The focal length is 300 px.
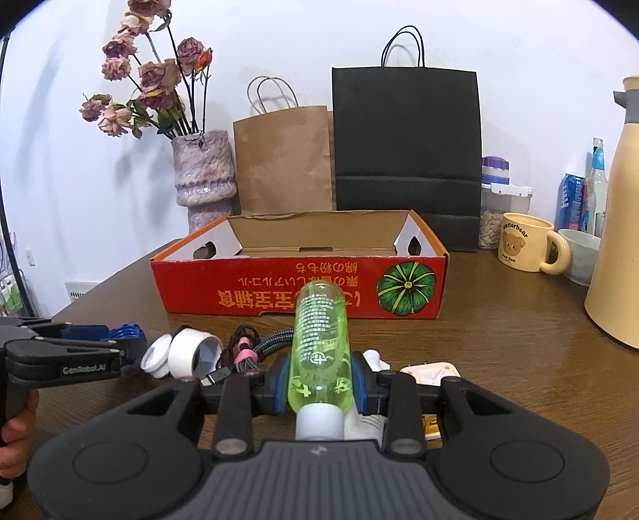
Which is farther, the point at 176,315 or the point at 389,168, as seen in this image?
the point at 389,168

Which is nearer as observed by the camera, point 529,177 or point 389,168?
point 389,168

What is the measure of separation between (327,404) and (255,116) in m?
0.592

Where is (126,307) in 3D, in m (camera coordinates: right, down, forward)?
(-0.287, 0.027, 0.368)

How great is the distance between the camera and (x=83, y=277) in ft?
3.008

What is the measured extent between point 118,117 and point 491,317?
2.294ft

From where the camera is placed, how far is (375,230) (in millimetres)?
493

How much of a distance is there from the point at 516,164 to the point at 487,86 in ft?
0.598

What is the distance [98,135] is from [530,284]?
3.787ft

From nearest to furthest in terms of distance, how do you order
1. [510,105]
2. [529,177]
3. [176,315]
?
1. [176,315]
2. [510,105]
3. [529,177]

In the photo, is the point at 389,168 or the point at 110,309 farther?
the point at 389,168

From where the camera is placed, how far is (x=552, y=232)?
35.4 centimetres

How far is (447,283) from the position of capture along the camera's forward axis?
1.241ft

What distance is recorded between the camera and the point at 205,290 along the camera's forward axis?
319 mm

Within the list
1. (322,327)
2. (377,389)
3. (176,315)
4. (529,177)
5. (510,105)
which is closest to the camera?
(377,389)

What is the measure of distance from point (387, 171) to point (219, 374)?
1.350 feet

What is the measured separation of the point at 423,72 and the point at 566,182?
0.397 meters

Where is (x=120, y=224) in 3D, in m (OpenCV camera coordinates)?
(-0.637, -0.203, 0.768)

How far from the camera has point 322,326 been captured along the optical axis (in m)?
0.146

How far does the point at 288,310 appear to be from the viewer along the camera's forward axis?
31.8 cm

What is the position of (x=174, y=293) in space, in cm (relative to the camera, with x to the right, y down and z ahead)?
(-17.7, 0.5, 32.8)

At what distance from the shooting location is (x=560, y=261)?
0.345m

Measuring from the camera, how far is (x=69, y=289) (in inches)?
37.87
